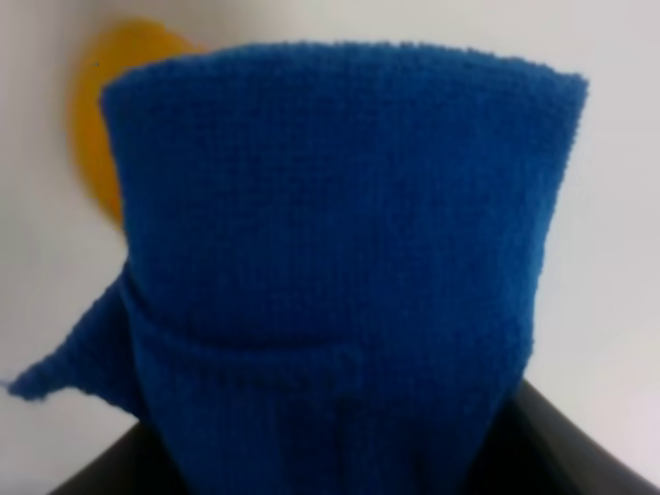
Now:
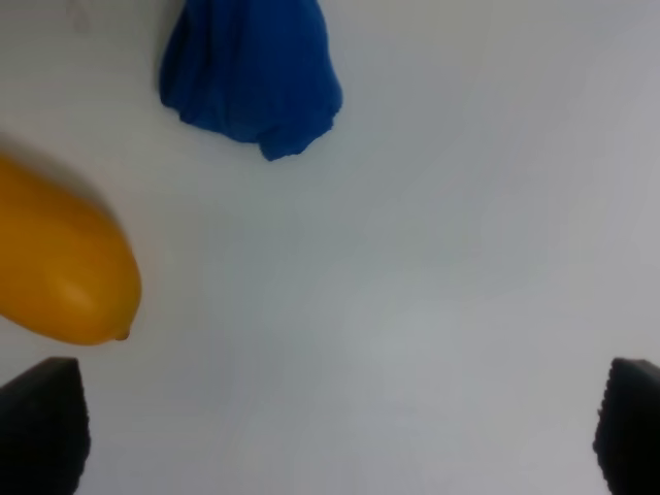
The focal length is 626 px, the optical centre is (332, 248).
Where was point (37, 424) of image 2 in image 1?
on the gripper
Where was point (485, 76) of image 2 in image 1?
out of view
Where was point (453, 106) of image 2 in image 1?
out of view
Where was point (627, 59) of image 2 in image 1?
out of view
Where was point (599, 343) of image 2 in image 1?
out of view
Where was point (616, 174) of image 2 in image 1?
out of view
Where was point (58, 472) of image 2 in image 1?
on the gripper
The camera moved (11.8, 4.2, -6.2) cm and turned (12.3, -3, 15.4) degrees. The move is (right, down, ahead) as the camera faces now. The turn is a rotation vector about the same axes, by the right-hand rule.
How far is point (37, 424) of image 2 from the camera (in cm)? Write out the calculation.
Match in image 1: it moves with the camera, so can't triangulate
Estimated depth ≈ 10.0 cm
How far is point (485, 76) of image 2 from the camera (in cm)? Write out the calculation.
Match in image 1: out of view, so can't triangulate
Estimated depth ≈ 34.6 cm
